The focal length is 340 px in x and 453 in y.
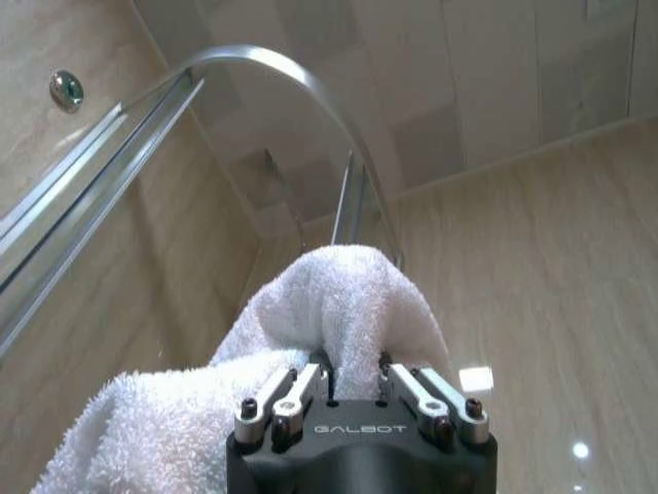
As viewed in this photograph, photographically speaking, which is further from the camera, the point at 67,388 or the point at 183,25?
the point at 183,25

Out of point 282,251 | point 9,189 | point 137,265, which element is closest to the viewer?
point 9,189

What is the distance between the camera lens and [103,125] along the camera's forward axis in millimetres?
1218

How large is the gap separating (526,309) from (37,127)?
5.508ft

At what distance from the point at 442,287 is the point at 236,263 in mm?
1050

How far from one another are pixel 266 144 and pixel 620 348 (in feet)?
4.870

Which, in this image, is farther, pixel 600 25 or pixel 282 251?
pixel 282 251

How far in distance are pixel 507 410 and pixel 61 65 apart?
1708 millimetres

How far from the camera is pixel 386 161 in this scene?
5.391ft

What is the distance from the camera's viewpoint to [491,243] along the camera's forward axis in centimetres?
135.1

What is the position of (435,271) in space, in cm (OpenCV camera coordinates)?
(43.3, 6.0, 139.2)

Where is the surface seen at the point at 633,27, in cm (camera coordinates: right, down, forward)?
(111.0, -61.8, 122.3)

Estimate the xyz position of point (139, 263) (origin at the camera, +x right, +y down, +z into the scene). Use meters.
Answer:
(-0.742, 0.035, 1.277)

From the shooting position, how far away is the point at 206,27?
4.733ft

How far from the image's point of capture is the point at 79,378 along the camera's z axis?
3.389ft

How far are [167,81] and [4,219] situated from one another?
57.2 cm

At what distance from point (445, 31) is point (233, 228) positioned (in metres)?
1.235

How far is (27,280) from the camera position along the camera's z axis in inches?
25.23

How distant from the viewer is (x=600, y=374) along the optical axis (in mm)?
950

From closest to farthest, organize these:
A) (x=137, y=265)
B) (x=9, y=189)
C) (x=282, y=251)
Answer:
(x=9, y=189) < (x=137, y=265) < (x=282, y=251)

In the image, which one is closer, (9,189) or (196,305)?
(9,189)

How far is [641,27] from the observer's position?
1.222 meters

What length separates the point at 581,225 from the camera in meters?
1.226
